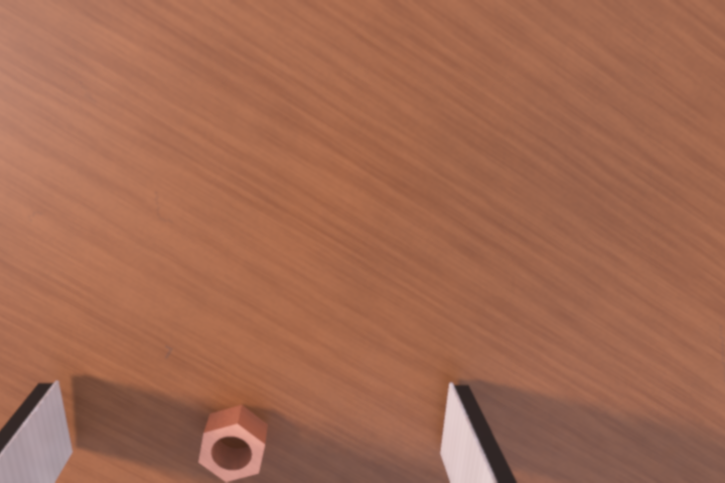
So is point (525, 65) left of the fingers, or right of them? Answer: right
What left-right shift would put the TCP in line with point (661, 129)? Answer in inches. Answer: right 3.0 in
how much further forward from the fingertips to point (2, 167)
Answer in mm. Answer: 7 mm
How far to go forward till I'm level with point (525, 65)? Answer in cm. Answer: 0.6 cm
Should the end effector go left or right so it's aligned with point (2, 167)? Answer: left
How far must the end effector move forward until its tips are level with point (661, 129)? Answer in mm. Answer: 5 mm
